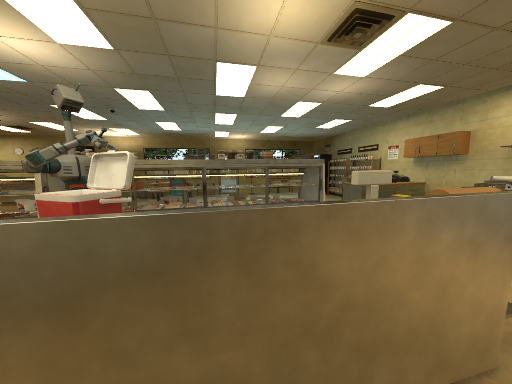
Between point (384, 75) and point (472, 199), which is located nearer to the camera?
point (472, 199)

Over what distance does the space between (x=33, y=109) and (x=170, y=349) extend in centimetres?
684.3

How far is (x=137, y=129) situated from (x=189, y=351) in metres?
7.909

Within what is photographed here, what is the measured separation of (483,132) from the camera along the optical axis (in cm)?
386.6

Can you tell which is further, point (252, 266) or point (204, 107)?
point (204, 107)

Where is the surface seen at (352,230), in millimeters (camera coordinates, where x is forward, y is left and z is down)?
(819, -428, 171)

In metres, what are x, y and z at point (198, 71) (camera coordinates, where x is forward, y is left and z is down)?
(2.859, 0.889, -1.864)

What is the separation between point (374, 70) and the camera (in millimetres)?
2884

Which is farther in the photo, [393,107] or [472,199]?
[393,107]

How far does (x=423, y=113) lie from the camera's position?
4947 mm

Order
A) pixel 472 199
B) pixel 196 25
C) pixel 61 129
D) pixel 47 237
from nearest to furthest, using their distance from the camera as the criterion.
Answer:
pixel 47 237 < pixel 472 199 < pixel 196 25 < pixel 61 129

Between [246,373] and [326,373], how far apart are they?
1.314 feet

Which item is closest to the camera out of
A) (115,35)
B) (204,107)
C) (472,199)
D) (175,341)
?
(175,341)

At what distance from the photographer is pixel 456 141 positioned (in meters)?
4.052

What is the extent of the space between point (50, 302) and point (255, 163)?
2496 millimetres

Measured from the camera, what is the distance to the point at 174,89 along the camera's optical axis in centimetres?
348.4

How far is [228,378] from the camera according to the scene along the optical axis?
76.9cm

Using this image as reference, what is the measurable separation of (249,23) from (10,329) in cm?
266.9

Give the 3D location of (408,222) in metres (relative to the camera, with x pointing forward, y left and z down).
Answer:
(0.885, -0.730, 0.146)

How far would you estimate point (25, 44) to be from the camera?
220.2 cm

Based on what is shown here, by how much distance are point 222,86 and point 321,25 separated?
191.7 cm

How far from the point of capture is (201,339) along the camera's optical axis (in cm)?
72.3

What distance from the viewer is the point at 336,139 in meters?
8.471
